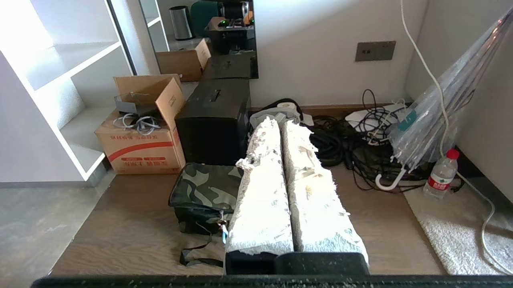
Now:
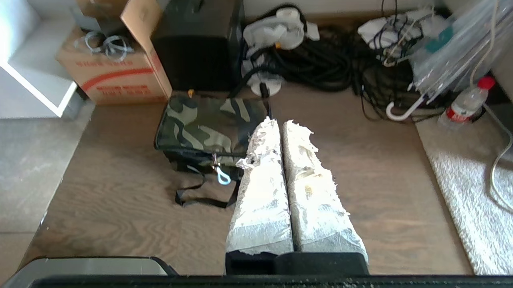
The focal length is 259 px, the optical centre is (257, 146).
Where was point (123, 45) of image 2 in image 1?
[152, 123]
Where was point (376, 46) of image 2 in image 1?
[361, 130]
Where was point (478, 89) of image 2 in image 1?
[448, 159]
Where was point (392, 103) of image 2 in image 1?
[379, 175]
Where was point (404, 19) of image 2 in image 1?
[382, 110]
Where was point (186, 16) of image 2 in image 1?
[205, 104]
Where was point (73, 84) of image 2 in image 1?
[102, 155]
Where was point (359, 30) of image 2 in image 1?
[346, 118]
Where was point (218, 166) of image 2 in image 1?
[224, 223]
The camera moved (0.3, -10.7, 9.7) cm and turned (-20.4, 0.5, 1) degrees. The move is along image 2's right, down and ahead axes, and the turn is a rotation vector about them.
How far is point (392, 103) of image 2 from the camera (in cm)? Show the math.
In image 1: (379, 175)
Lens distortion: small
With the camera's turn undone = (379, 175) rotated by (20.4, -0.5, -1) degrees = (379, 79)
Disparity in y = 79 − 103 = -24 px
Pixels from centre = 79 − 146 = -67 px
Depth = (focal length × move down − pixels from centre × move ahead) / disparity = (259 × (-10.7) − (-67) × 9.7) / (-24) = (-2771.3 − (-649.9)) / (-24) = -2121.4 / (-24) = 88.4 cm
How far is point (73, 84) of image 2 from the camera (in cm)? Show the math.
In image 1: (102, 155)
Lens distortion: small
With the camera's turn undone = (102, 155) rotated by (20.4, -0.5, -1) degrees = (90, 63)
Disparity in y = 63 − 84 = -21 px
Pixels from centre = 63 − 146 = -83 px
Depth = (focal length × move down − pixels from centre × move ahead) / disparity = (259 × (-10.7) − (-83) × 9.7) / (-21) = (-2771.3 − (-805.1)) / (-21) = -1966.2 / (-21) = 93.6 cm
